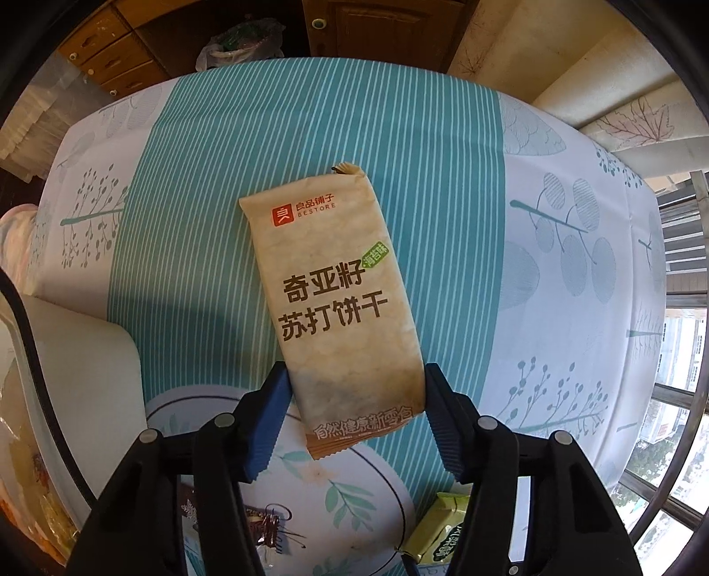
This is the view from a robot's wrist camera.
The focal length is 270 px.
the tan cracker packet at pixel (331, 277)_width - 53 millimeters
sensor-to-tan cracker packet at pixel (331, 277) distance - 106 millimeters
